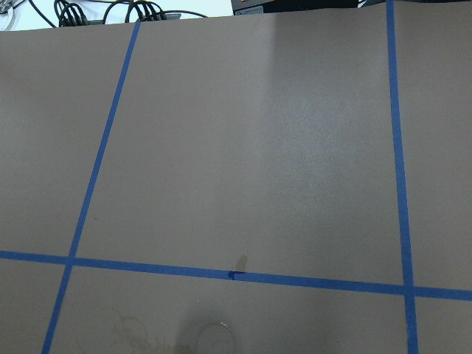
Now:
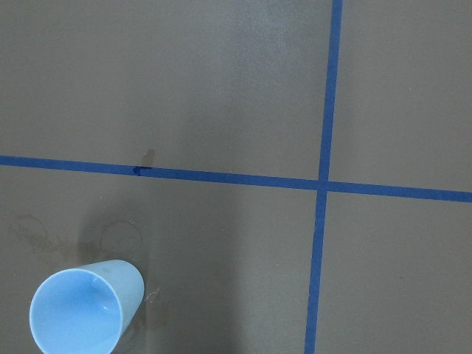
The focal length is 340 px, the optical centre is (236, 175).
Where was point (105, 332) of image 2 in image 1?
out of view
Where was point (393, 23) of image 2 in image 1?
[449, 147]
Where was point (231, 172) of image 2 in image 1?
[318, 277]
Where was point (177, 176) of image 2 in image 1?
[268, 281]
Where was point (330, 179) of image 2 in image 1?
[415, 284]
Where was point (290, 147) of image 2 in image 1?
[372, 253]
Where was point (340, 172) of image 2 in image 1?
[424, 278]
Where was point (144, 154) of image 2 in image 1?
[238, 260]
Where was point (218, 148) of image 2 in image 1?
[305, 254]
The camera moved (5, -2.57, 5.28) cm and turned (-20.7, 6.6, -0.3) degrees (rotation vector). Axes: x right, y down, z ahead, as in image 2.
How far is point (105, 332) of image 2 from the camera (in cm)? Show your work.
Same point in image 1: out of view, so can't triangulate
Estimated depth ~ 31.0 cm
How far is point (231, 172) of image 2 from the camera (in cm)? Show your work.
Same point in image 1: (318, 277)
Lens distortion: small
Corrected for the turn = (318, 277) rotated by (20.7, -6.6, 0.3) degrees = (275, 151)
Disparity in x = 275 - 231 = 44 px
Pixels from centre = 275 - 236 = 39 px
Depth = (focal length * move right - pixels from centre * move ahead) / disparity = (340 * 5 - 39 * 5.28) / 44 = (1700 - 205.92) / 44 = 1494.08 / 44 = 34.0 cm
